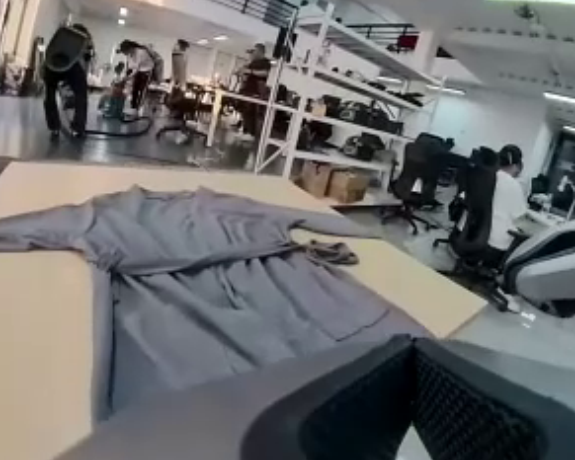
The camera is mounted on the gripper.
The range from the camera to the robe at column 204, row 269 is 56.8 cm.
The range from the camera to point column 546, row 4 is 168.5 cm.
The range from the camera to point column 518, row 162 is 167.0 cm.
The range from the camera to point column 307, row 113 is 254.6 cm.
